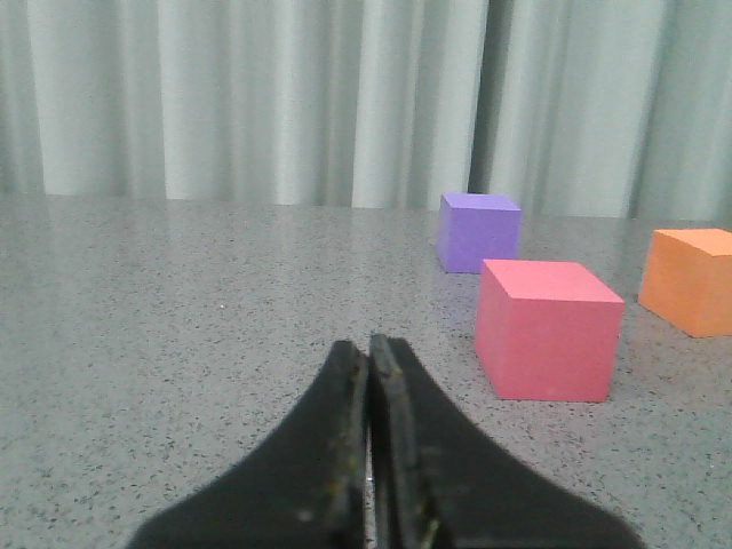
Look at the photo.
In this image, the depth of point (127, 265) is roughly 0.465 metres.
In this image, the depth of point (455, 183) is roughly 0.682 metres.
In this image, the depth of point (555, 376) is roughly 0.307 metres.
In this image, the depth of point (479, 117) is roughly 0.681 metres.
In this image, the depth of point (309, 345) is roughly 0.353 metres.
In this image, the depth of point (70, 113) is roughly 0.646 metres.
